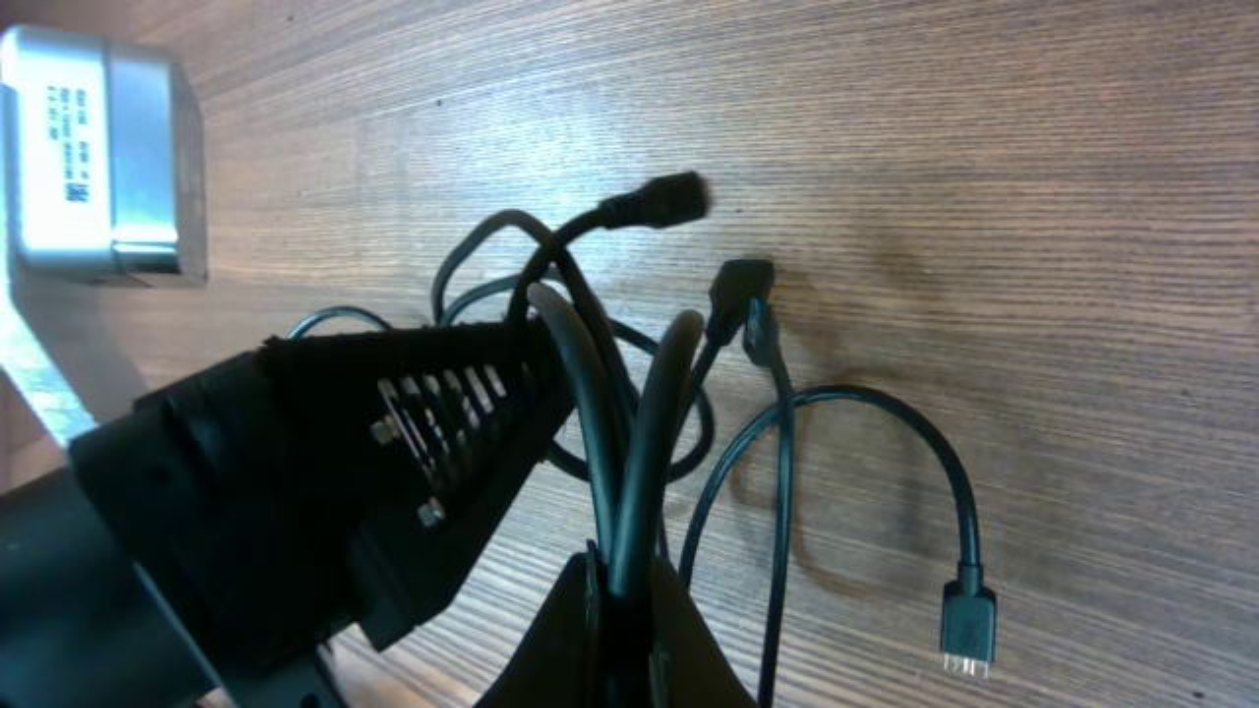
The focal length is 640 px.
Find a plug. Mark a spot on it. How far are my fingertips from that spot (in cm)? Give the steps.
Where the fingertips would meet: pixel (621, 587), depth ≈ 9.5 cm
Plug: pixel (665, 203), depth ≈ 27.8 cm
Ahead = object depth - fingertip depth = 27.8 - 9.5 = 18.3 cm
Right of the fingertips ≈ 1.9 cm
Down from the fingertips ≈ -10.0 cm
Total distance = √(ahead² + right² + down²) = √(18.3² + 1.9² + (-10.0)²) = 20.9 cm
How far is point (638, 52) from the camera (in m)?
0.282
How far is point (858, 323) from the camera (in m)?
0.239
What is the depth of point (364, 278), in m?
0.384
